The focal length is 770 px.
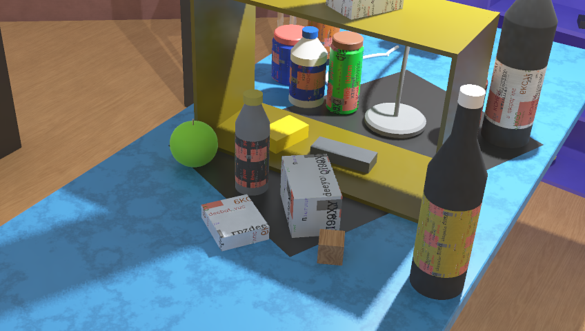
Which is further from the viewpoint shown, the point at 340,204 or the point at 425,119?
the point at 425,119

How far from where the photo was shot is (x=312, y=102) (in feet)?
4.84

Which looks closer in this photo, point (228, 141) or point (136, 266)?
point (136, 266)

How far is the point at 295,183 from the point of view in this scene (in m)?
1.13

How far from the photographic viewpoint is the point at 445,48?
103.3 centimetres

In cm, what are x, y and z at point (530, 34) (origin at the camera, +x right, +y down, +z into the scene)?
(39.4, -21.6, 126.6)

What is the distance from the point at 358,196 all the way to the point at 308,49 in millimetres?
340

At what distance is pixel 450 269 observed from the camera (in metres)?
1.01

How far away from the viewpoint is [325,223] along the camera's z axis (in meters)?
1.14

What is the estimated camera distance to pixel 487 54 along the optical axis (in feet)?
3.81

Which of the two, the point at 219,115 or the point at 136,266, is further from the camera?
the point at 219,115

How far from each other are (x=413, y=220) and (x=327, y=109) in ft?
1.21

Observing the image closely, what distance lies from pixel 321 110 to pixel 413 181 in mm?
283

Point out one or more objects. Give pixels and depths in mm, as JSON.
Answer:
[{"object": "block", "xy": [287, 133], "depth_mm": 1332}, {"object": "jar", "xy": [345, 72], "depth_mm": 1407}, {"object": "bottle", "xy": [451, 205], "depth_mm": 957}]

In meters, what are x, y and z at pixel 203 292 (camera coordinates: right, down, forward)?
(-0.120, 0.172, 1.036)

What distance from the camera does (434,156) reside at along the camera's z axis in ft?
3.17

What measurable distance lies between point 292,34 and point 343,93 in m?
0.18

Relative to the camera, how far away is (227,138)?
4.457ft
